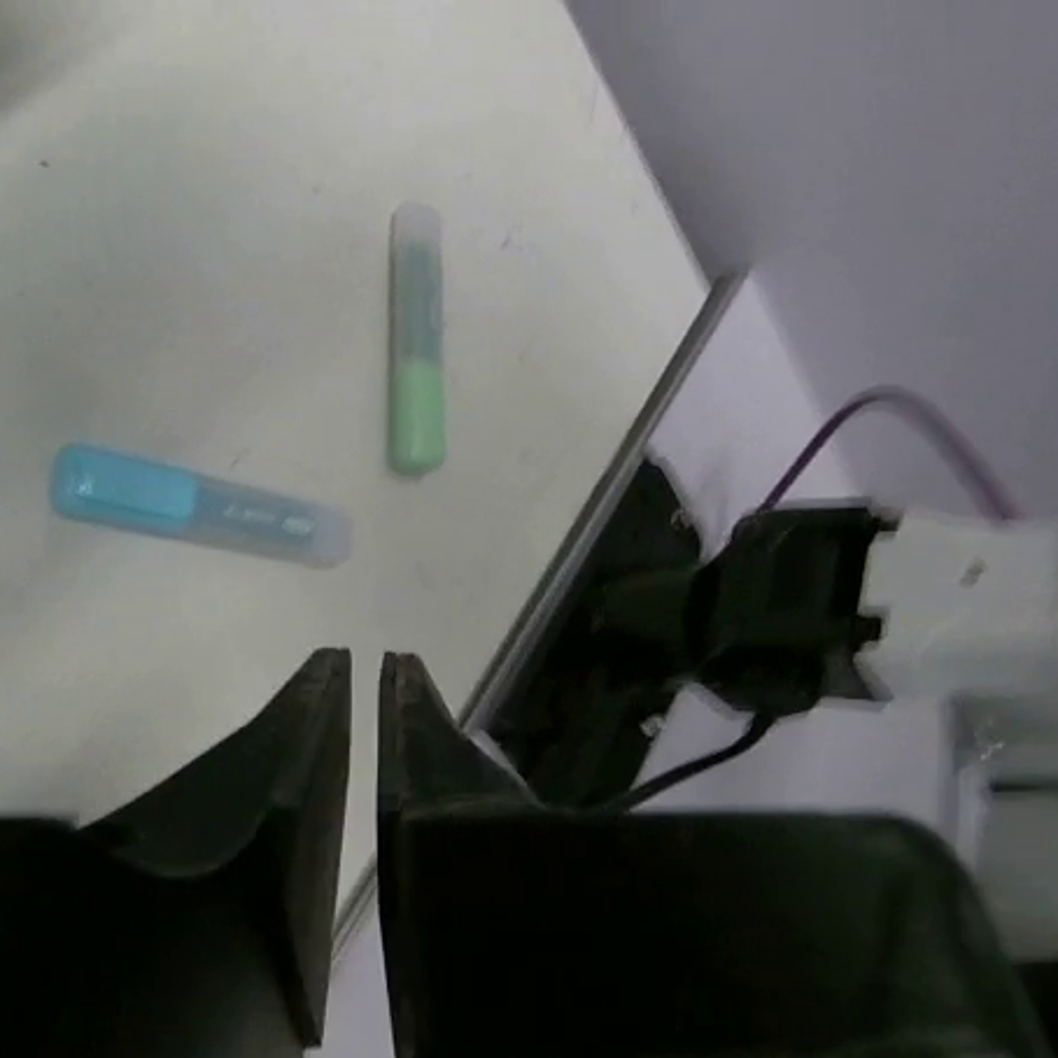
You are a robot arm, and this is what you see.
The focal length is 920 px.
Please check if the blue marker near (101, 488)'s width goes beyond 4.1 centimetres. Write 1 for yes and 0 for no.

0

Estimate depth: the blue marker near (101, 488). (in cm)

29.5

